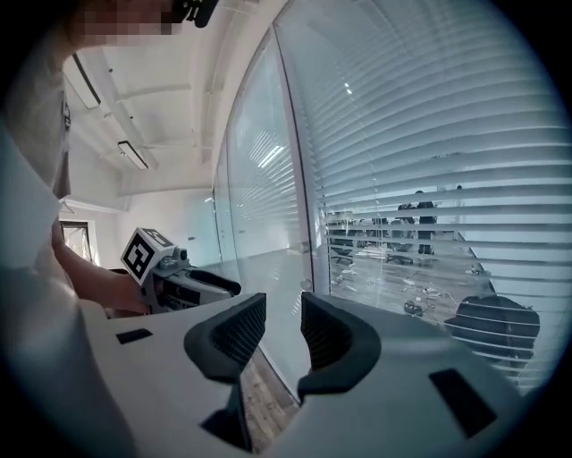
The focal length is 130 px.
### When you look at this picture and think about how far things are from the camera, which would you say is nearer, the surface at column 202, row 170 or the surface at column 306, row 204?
surface at column 306, row 204

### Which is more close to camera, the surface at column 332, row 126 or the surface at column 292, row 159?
surface at column 332, row 126

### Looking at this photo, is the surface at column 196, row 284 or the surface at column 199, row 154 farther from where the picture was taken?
surface at column 199, row 154

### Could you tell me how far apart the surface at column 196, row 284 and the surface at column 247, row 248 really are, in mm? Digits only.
808

